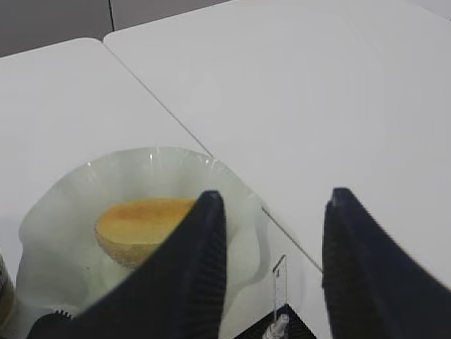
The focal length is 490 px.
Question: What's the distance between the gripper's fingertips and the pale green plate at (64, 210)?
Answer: About 429 millimeters

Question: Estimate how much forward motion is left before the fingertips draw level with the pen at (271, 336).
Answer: About 125 millimeters

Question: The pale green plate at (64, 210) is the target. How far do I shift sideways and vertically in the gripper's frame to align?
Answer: Left by 199 millimeters / down by 227 millimeters

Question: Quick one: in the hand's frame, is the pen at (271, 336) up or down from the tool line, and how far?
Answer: Down by 193 millimeters

